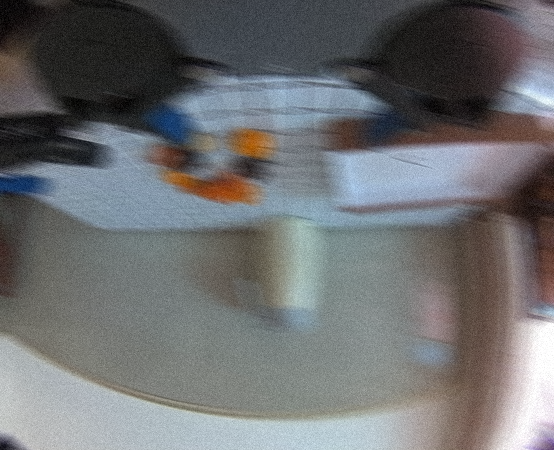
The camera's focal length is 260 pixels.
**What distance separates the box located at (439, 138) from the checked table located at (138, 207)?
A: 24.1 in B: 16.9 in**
A

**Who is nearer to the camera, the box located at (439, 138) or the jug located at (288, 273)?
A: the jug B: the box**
B

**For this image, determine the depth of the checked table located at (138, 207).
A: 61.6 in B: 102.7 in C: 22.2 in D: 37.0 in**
C

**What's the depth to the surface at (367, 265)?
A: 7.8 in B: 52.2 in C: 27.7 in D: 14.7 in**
C

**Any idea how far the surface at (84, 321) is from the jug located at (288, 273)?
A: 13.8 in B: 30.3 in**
B

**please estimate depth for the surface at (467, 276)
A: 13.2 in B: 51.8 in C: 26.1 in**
C

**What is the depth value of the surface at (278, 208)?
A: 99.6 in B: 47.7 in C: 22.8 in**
C

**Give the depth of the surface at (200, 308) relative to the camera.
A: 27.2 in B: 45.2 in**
A

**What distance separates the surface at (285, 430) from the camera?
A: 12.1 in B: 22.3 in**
B

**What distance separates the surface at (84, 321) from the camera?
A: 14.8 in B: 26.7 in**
B

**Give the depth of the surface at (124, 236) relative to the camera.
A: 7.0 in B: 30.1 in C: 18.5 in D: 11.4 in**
B

